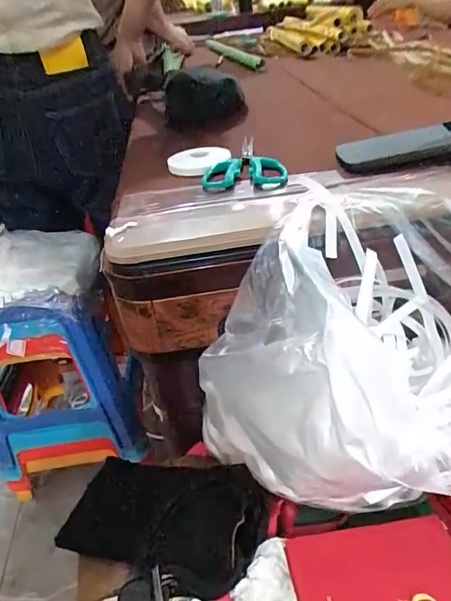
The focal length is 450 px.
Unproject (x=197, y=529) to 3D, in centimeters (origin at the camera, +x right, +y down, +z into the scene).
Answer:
(-2.9, 23.1, 44.9)

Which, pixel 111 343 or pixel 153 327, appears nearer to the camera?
pixel 153 327

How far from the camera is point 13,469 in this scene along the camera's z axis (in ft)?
3.332

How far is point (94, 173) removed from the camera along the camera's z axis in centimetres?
91.6

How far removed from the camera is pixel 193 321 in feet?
1.453

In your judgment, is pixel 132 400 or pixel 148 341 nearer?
pixel 148 341

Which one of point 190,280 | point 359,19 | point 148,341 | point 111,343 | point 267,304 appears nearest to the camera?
point 267,304

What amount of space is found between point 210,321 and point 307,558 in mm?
221

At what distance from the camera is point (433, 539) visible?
1.215 ft

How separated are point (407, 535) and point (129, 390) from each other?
27.47 inches

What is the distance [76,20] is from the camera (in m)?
0.805

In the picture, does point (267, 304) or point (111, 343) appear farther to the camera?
point (111, 343)

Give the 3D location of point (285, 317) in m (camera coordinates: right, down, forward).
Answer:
(0.047, 0.014, 0.351)

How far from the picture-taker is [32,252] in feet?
2.986

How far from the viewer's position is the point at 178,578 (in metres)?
0.405

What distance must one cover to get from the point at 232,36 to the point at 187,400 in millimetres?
1379

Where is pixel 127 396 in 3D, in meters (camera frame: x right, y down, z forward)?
(-0.214, 0.209, 0.972)

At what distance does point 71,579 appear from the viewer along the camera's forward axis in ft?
2.886

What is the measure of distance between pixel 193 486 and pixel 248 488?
5.8 centimetres

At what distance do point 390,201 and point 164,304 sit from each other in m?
0.232

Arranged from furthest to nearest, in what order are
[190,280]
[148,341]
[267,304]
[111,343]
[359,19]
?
[359,19]
[111,343]
[148,341]
[190,280]
[267,304]

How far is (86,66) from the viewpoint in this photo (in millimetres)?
866

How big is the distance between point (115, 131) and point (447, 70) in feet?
2.046
